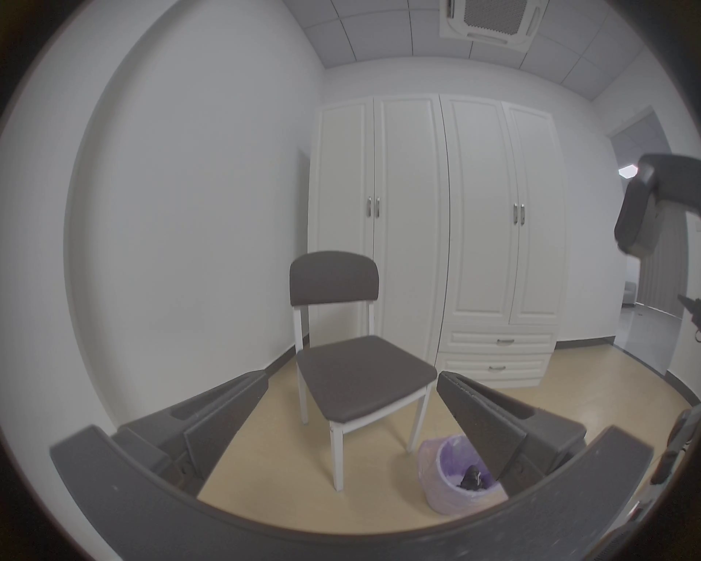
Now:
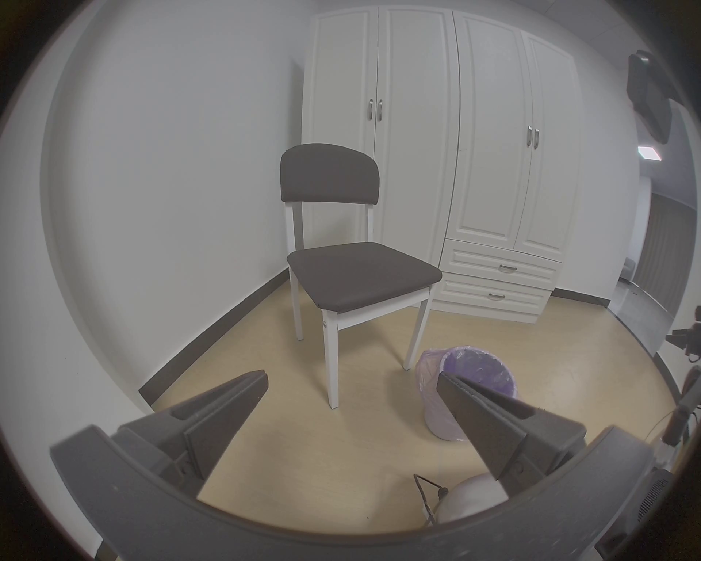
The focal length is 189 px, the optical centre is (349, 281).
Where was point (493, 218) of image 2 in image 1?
[486, 298]
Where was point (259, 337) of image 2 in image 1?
[265, 419]
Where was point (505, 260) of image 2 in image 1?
[502, 334]
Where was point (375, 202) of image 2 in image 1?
[375, 298]
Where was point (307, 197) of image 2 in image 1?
[313, 301]
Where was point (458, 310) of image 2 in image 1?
hidden
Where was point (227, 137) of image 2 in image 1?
[241, 230]
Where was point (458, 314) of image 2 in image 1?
hidden
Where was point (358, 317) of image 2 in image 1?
[361, 422]
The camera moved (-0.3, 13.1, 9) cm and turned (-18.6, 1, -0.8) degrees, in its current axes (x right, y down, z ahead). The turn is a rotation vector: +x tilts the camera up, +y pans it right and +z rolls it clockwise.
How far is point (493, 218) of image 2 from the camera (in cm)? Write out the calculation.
Match in image 1: (486, 298)
Lens distortion: too large to triangulate
Depth ≈ 78.6 cm
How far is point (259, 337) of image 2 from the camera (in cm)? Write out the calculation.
Match in image 1: (265, 419)
Lens distortion: too large to triangulate
Depth ≈ 84.1 cm
